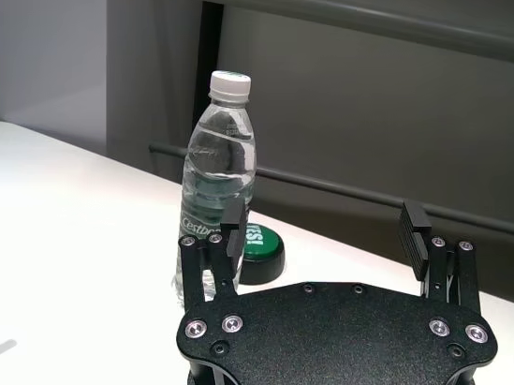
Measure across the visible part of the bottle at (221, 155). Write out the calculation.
Physical size ~ 5.3 cm
Edge pixels: (188, 152), (255, 158)
Size in pixels = sqrt((255 - 188)**2 + (158 - 152)**2) = 67 px
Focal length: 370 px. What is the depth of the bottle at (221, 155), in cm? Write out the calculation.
Distance = focal length * physical size / size in pixels = 370 * 5.3 / 67 = 29.3 cm
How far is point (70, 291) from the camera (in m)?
0.34
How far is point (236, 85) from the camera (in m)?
0.28
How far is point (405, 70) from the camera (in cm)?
85.4
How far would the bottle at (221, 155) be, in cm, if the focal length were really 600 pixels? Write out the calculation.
Distance = focal length * physical size / size in pixels = 600 * 5.3 / 67 = 47.5 cm
